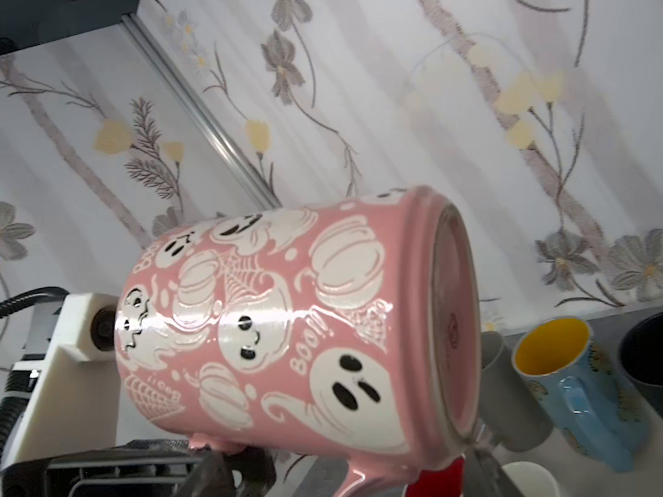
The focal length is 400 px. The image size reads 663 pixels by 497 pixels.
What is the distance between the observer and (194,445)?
5.69 inches

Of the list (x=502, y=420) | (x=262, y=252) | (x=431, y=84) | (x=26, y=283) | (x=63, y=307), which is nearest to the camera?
(x=262, y=252)

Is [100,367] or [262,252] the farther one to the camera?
[100,367]

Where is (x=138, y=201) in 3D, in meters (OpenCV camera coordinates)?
(-0.383, -0.089, 0.820)

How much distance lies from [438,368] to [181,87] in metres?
0.98

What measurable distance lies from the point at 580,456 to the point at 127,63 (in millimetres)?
1017

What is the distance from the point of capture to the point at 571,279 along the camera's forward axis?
0.63 m

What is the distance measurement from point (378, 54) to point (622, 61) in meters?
0.33

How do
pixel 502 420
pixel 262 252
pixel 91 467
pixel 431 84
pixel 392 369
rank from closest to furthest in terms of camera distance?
1. pixel 392 369
2. pixel 262 252
3. pixel 91 467
4. pixel 502 420
5. pixel 431 84

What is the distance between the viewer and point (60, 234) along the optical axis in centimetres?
73.6

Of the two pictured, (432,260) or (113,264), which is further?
(113,264)

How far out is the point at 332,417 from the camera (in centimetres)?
10.3

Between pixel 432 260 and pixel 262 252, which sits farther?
pixel 262 252

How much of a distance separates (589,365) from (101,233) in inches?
31.05

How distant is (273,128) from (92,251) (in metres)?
0.41

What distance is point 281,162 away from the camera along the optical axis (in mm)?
894

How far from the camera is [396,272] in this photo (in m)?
0.09

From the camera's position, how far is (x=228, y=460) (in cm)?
15.1

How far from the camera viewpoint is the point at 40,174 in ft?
2.43

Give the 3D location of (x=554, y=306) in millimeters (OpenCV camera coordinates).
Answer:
(375, 91, 667)

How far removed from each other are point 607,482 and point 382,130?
54.4 centimetres

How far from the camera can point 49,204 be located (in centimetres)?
73.7

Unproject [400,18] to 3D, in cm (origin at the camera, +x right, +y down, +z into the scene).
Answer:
(10.3, -31.7, 59.2)
